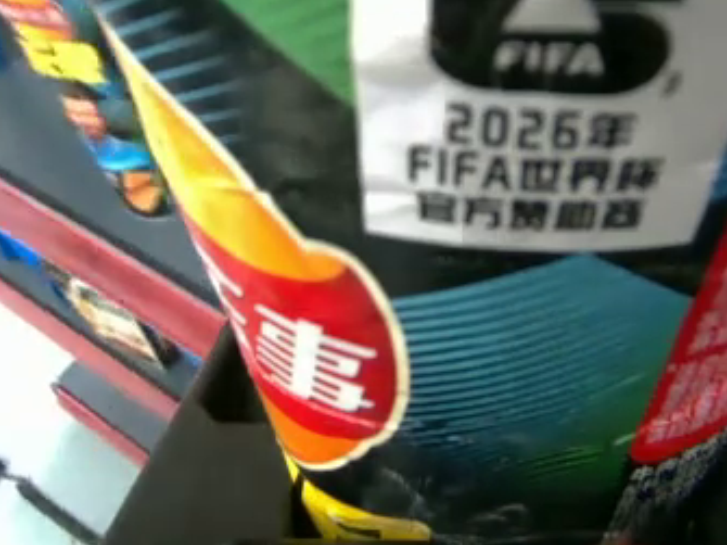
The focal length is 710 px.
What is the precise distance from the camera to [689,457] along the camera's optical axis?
0.07 meters

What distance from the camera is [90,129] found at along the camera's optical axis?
0.46 metres

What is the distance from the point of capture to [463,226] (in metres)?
0.05

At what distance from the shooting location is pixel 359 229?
0.168ft

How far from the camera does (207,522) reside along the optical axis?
8.1 centimetres

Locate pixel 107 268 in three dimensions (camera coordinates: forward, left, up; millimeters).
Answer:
(473, 164, 4)

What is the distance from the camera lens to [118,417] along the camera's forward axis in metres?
1.21

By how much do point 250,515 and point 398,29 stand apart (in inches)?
2.37

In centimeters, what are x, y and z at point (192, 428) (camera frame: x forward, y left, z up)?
(9.3, 2.1, -2.0)

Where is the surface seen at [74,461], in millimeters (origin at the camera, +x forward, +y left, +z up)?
(1240, 477, -313)

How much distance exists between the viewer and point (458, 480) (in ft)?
0.23

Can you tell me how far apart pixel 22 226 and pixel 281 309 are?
20.18 inches

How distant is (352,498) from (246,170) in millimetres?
41

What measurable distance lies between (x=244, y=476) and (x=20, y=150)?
52.2cm

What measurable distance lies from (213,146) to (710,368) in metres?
0.04

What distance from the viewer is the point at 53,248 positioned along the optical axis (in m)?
0.50

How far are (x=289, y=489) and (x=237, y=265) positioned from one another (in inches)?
1.44

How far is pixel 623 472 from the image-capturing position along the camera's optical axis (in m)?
0.07
